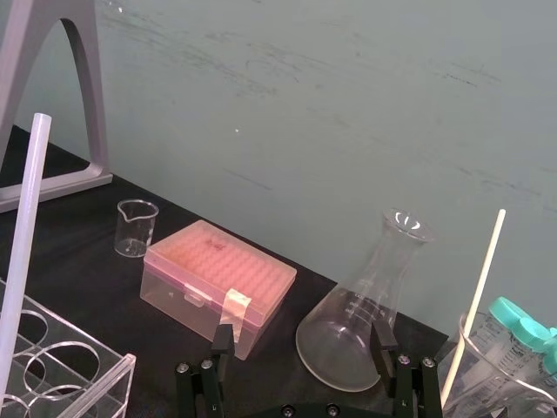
What depth would a depth sensor at the camera report for the surface at x=164, y=259? Roughly is fine.
about 280 mm

Less than 500 mm from the camera: is that where the surface at x=332, y=369 is? Return a boolean.
true

Of the surface at x=8, y=321 and the surface at x=51, y=137, which is a longer way from the camera?
the surface at x=51, y=137

How far off is the surface at x=43, y=191 from whoever took this picture? Roughly is fine.
about 376 mm

The surface at x=234, y=104: more than 1000 mm from the lens or not? Return a boolean.
false

what is distance of the surface at x=58, y=23 to the camera
Roughly is fine.
about 739 mm

